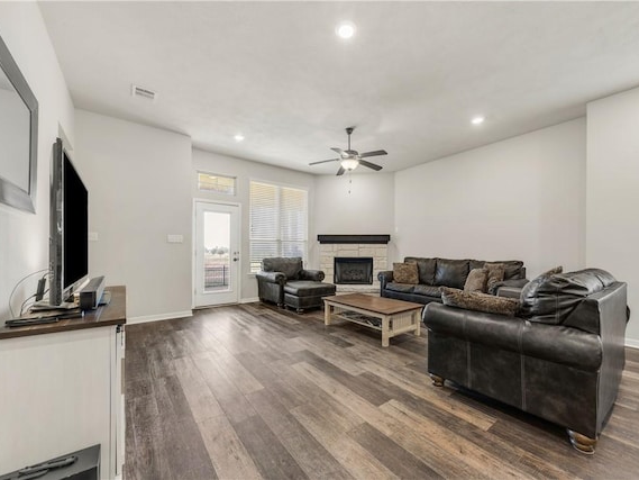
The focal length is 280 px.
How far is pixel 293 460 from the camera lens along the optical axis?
1.59m

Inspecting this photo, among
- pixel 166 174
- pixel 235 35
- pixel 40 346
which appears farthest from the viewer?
pixel 166 174

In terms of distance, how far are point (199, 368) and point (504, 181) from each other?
5340mm

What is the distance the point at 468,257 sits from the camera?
17.6 ft

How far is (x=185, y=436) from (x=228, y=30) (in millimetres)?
3084

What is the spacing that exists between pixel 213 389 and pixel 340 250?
4.80m

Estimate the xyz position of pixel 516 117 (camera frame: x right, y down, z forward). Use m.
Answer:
(2.79, -1.73, 3.94)

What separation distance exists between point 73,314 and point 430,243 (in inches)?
230

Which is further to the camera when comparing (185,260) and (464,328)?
(185,260)

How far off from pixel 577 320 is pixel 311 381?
197 centimetres

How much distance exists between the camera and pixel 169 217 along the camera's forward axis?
464cm

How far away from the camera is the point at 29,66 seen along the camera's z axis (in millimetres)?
2046

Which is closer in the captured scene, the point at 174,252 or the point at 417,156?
the point at 174,252

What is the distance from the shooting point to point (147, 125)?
438cm

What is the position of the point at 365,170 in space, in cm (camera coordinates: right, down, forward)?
(112, -168, 678)

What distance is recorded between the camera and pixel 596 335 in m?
1.60

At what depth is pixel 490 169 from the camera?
5.03 meters

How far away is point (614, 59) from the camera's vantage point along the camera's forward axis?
269 centimetres

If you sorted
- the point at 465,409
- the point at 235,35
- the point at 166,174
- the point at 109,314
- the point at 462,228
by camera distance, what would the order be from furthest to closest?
the point at 462,228 → the point at 166,174 → the point at 235,35 → the point at 465,409 → the point at 109,314

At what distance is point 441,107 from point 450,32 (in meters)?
1.40

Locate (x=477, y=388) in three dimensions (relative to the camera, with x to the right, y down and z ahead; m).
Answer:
(1.17, 1.09, 2.05)

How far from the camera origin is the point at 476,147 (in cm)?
521

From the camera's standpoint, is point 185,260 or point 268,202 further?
point 268,202
